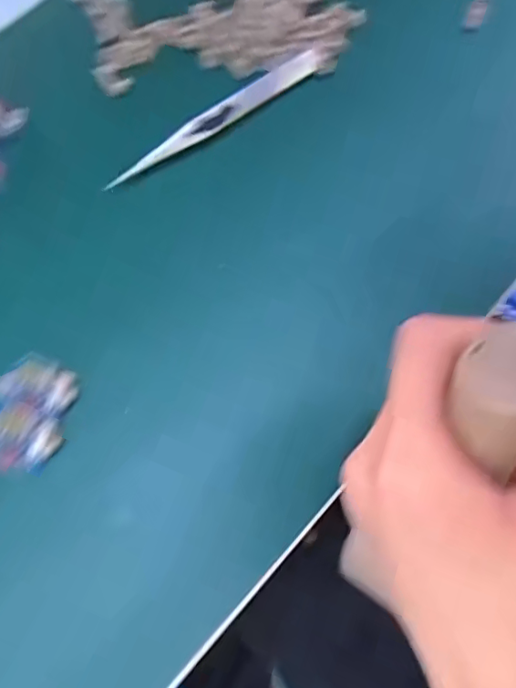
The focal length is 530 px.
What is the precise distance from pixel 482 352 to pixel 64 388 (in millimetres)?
173

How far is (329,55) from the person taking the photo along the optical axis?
11.50 inches

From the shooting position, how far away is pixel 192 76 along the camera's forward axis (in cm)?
29.0

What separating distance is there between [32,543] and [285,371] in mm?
222

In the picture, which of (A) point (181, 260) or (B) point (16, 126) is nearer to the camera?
(B) point (16, 126)

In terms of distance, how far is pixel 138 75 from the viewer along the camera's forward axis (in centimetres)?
28.9

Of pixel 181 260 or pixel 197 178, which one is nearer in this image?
pixel 197 178

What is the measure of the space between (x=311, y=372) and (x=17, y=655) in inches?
10.86

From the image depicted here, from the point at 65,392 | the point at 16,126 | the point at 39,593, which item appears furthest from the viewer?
the point at 39,593

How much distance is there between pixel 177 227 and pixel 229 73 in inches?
3.55

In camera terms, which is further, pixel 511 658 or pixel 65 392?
pixel 65 392

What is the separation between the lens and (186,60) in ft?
0.95

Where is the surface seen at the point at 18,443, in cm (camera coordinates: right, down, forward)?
(-10.1, 4.2, 22.6)

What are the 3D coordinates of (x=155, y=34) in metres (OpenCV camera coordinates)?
(-0.055, -0.167, 0.288)

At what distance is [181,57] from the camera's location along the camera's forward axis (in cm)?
29.0

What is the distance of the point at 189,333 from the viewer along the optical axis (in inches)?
15.19

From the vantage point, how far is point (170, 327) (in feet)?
1.22

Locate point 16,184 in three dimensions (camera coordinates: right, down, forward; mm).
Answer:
(-122, -81, 270)

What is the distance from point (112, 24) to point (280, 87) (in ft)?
0.32

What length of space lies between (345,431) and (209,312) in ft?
0.55

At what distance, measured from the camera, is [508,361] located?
14.7 centimetres

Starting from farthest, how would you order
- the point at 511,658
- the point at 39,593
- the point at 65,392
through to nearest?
the point at 39,593 → the point at 65,392 → the point at 511,658

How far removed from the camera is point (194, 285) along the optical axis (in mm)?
364
